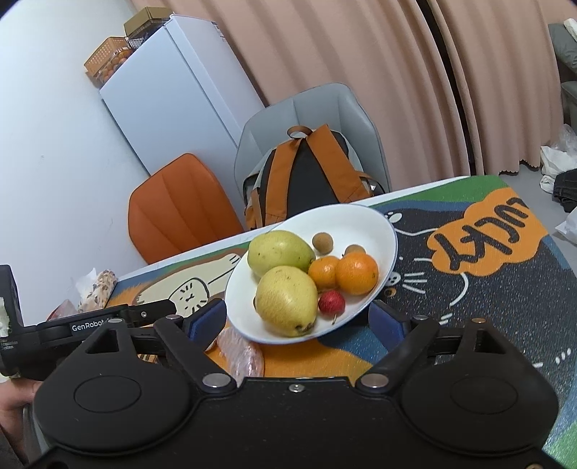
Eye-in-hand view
**What's the minimum gripper opening that fits around the red fruit?**
About 2.5cm across.

**So how far away from us is the white fridge in this picture?**
Depth: 89.9cm.

**Please determine how far apart the red fruit near (331, 302) and the white plate near (351, 223) are.**
Roughly 12.0cm in a straight line.

**Let me know the depth of the white plate.**
It's about 32.8cm away.

